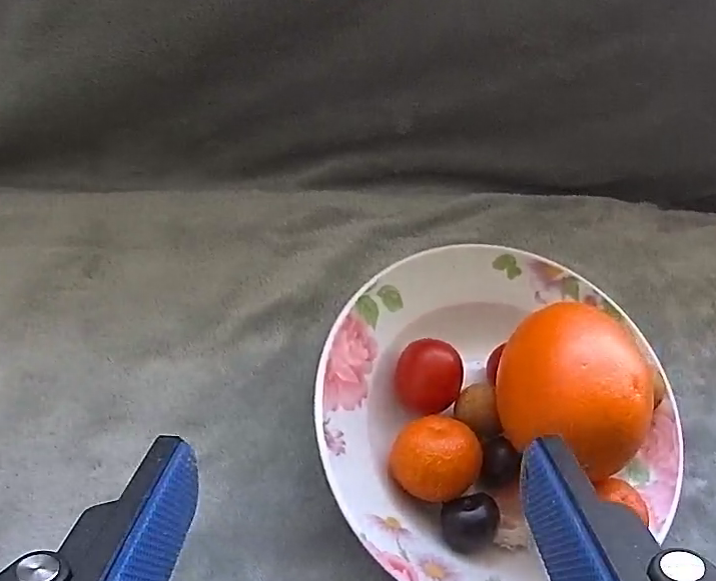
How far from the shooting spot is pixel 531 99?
0.326m

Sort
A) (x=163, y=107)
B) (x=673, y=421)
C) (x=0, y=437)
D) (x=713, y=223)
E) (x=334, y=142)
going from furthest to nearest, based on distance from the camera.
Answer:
(x=713, y=223) → (x=334, y=142) → (x=163, y=107) → (x=673, y=421) → (x=0, y=437)

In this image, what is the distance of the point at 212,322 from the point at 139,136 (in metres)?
0.122

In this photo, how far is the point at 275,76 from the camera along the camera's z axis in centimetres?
30.0

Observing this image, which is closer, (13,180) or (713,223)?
(13,180)

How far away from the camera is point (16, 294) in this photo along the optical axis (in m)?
0.263

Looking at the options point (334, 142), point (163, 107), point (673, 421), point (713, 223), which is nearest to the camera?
point (673, 421)

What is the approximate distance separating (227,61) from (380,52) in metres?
0.076

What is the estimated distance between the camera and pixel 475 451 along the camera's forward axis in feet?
0.782

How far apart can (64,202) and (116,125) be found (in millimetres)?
50

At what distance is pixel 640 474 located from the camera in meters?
0.262

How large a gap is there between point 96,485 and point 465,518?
5.96 inches

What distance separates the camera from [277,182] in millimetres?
353

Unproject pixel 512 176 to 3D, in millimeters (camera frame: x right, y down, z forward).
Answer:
(97, -72, 373)

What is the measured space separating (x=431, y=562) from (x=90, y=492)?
141mm

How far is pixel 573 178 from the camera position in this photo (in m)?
0.381

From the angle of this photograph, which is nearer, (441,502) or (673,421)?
(441,502)

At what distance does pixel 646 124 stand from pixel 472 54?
132 mm

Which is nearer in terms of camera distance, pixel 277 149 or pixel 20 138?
pixel 20 138

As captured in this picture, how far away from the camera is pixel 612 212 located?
0.380 m

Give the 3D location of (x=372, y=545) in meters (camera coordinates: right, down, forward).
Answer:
(0.005, 0.094, 0.212)

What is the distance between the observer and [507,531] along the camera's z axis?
9.47 inches

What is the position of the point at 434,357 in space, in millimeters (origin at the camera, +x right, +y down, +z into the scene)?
(33, 29, 262)
